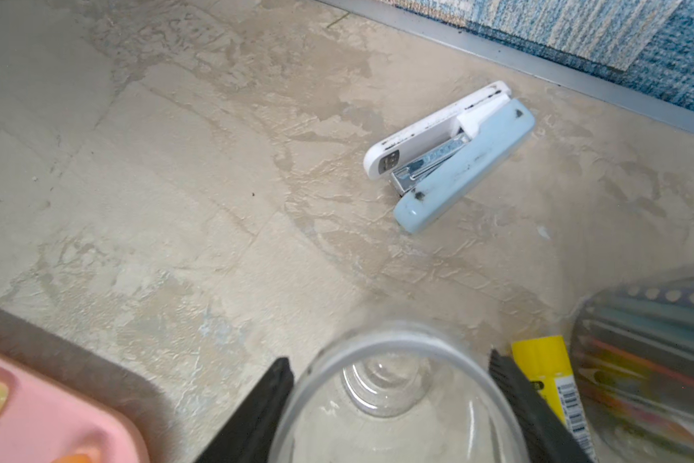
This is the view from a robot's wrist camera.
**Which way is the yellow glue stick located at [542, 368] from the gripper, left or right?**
right

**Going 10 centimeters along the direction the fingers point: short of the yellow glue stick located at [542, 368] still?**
no

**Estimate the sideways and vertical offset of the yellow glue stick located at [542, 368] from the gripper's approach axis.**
right: 6.9 centimeters / down: 5.4 centimeters

